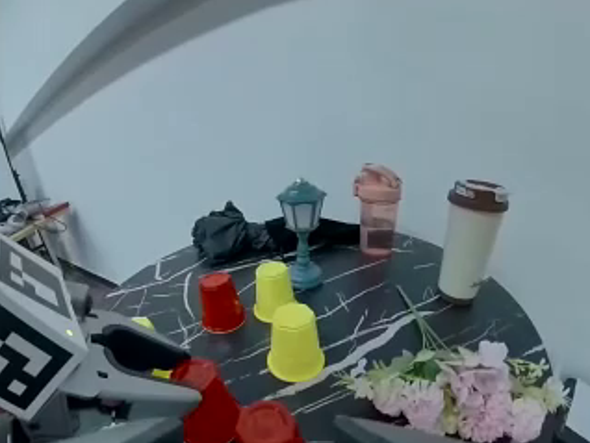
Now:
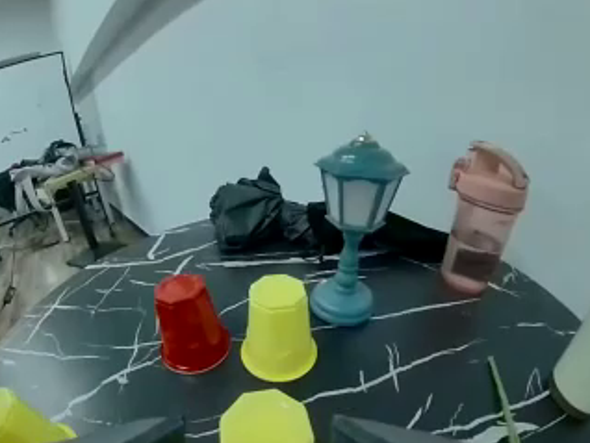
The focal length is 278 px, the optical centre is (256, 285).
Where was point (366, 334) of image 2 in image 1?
[322, 291]
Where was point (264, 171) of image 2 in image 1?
[228, 204]
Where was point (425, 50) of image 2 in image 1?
[327, 103]
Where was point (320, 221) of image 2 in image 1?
[278, 231]
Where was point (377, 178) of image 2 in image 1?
[311, 201]
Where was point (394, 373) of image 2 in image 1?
[344, 304]
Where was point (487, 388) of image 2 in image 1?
[399, 300]
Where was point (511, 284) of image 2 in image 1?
[408, 247]
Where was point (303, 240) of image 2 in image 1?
[267, 247]
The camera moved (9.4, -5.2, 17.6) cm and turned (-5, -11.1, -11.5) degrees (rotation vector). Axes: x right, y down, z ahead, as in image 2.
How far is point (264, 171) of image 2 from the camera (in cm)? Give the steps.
Match in image 1: (228, 204)
Lens distortion: small
Corrected for the turn = (228, 204) rotated by (5, 11.1, 11.5) degrees = (302, 178)
Disparity in x = 302 - 264 = 38 px
Pixels from centre = 302 - 256 = 46 px
Depth = (focal length * move right - pixels from centre * move ahead) / disparity = (278 * 9.4 - 46 * 17.6) / 38 = (2613.2 - 809.6) / 38 = 1803.6 / 38 = 47.5 cm
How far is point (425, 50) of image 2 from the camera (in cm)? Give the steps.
Match in image 1: (327, 103)
Lens distortion: too large to triangulate
Depth by eye ≈ 34.9 cm
